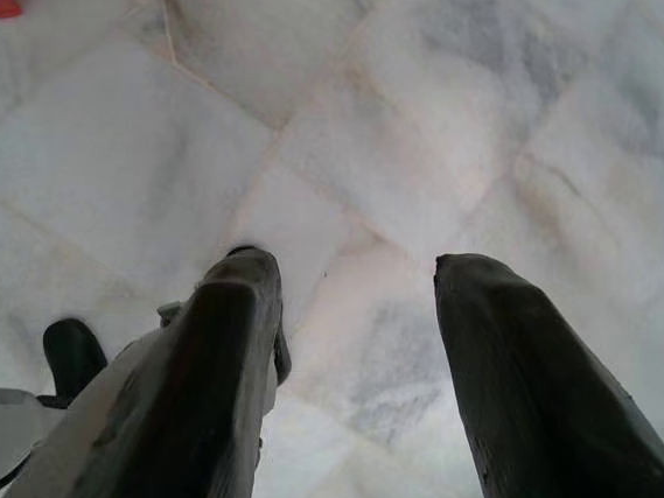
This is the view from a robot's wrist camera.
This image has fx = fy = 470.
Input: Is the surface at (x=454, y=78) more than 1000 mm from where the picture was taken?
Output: Nope
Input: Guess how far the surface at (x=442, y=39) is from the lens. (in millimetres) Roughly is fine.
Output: 640 mm
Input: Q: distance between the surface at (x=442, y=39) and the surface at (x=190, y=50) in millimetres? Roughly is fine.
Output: 344 mm
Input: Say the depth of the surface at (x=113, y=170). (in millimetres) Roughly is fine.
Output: 644 mm
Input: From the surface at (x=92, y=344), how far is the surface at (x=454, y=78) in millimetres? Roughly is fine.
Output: 626 mm
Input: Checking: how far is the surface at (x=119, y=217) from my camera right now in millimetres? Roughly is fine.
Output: 650 mm
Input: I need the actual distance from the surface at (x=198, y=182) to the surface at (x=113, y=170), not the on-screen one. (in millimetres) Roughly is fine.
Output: 118 mm
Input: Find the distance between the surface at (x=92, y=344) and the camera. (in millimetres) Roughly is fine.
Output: 664 mm
